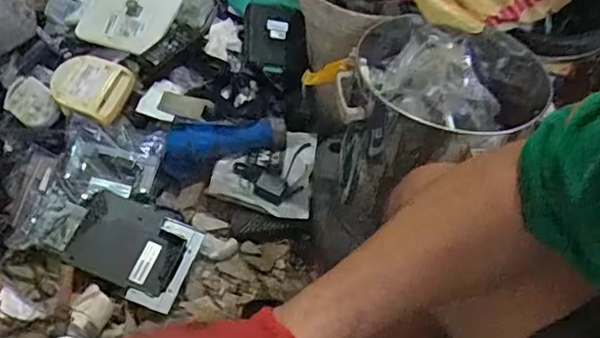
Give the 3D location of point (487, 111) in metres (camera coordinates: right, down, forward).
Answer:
(0.298, -0.091, 0.899)

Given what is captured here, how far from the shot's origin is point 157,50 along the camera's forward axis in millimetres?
1131

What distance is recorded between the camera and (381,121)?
3.722 ft

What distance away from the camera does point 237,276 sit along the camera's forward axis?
1020mm

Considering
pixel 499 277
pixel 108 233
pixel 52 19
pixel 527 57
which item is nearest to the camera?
pixel 499 277

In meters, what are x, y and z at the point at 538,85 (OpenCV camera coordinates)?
(0.395, -0.139, 0.935)

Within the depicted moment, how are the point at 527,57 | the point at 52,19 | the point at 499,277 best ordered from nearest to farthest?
the point at 499,277, the point at 527,57, the point at 52,19

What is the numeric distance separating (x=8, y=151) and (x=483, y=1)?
0.92m

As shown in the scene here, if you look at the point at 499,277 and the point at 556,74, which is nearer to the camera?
the point at 499,277

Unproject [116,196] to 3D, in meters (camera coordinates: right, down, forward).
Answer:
(-0.337, 0.051, 1.040)

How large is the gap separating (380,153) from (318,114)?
6.83 inches

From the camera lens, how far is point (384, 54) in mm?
955

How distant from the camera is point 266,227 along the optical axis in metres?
1.07

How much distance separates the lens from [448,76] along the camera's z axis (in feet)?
2.74

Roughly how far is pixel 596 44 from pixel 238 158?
0.70m

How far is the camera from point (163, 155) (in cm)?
108.4

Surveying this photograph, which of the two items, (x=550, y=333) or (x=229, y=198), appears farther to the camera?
(x=229, y=198)

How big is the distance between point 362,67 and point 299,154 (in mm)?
304

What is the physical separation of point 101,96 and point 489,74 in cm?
70.1

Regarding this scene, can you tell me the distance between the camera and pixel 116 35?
116.7cm

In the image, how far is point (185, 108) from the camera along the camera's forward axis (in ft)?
3.65

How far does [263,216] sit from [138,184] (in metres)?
0.24
